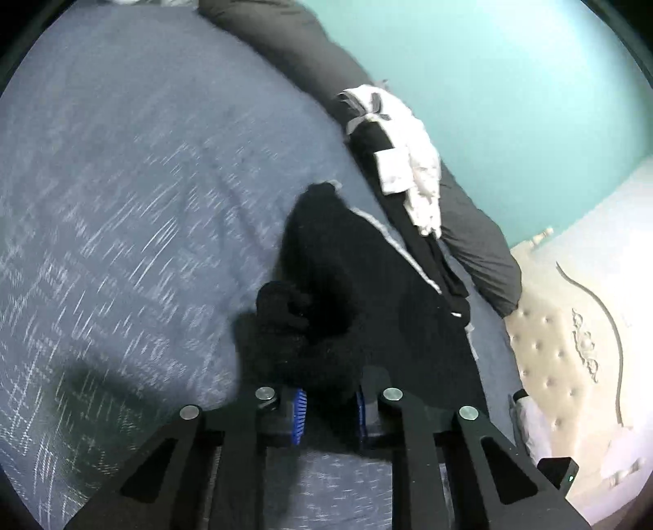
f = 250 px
[INFO] dist the surface at (528, 374) to the surface at (295, 469): 120.6 centimeters
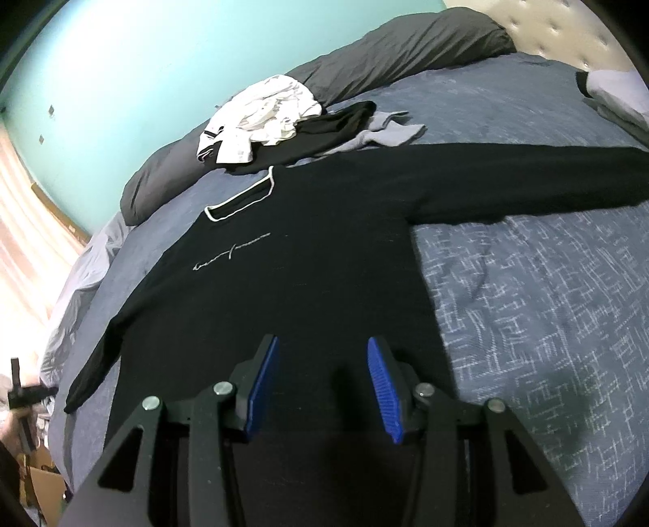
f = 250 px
[INFO] dist the surface at (377, 188) to the surface at (498, 206): 11.9 centimeters
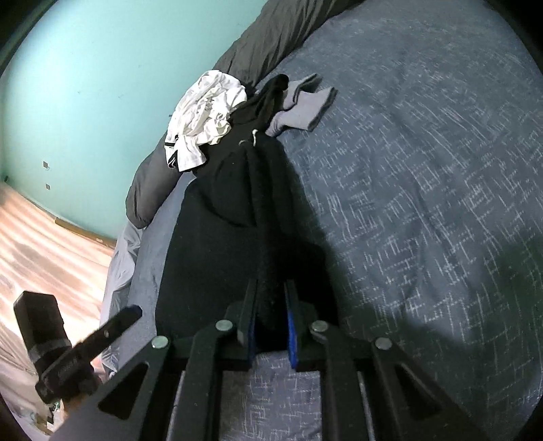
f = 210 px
[INFO] dist the surface at (98, 180) to the surface at (304, 222): 167.4 centimeters
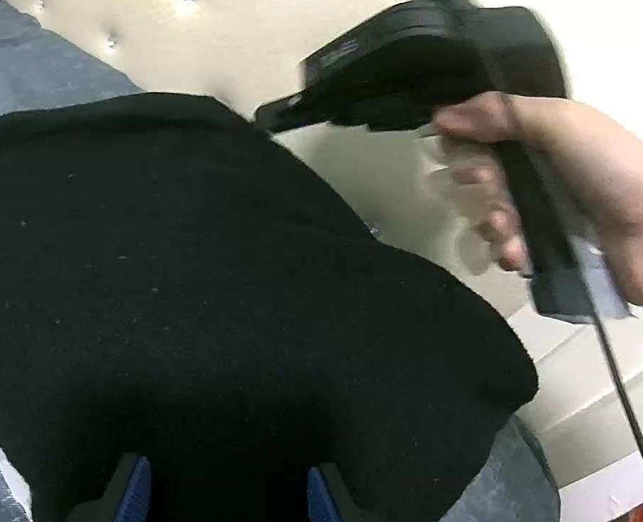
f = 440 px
[INFO] dist the surface at (287, 164) to the surface at (244, 399): 14.2 centimeters
